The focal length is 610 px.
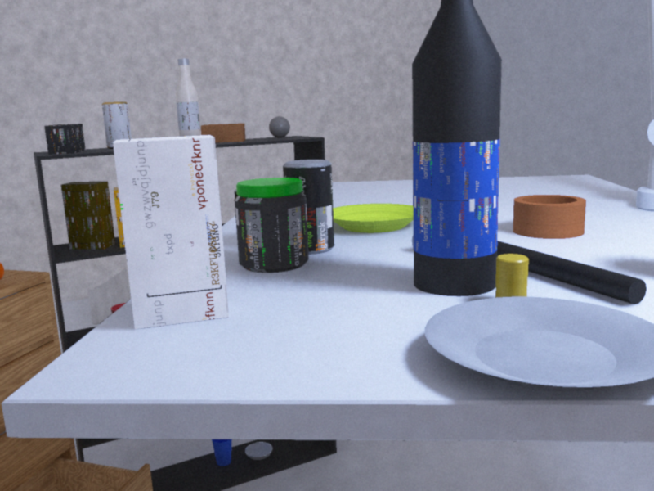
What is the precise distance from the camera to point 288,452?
6.566 feet

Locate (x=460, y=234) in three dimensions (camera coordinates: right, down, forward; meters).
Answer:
(0.133, -0.011, 0.603)

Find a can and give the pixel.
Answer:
(315, 200)

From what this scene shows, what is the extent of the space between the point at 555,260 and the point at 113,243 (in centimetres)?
129.0

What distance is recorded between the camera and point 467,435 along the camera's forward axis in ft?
1.338

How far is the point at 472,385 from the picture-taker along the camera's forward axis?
0.424m

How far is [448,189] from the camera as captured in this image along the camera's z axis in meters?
0.596

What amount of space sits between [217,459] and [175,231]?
1567 millimetres

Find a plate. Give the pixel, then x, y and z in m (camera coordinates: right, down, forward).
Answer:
[545,342], at (0.175, 0.077, 0.484)

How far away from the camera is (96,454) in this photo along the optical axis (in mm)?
2053

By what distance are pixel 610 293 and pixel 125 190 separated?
0.463m

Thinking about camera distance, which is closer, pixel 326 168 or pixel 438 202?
pixel 438 202

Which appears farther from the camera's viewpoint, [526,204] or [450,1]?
[526,204]

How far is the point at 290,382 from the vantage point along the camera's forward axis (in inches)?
17.34

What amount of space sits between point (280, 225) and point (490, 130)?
0.265 metres

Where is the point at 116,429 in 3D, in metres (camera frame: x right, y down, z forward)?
(-0.149, 0.130, 0.428)

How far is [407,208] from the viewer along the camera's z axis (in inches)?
40.17

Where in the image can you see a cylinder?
(512,276)

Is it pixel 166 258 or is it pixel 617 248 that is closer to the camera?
pixel 166 258

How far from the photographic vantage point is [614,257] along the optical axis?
742 millimetres
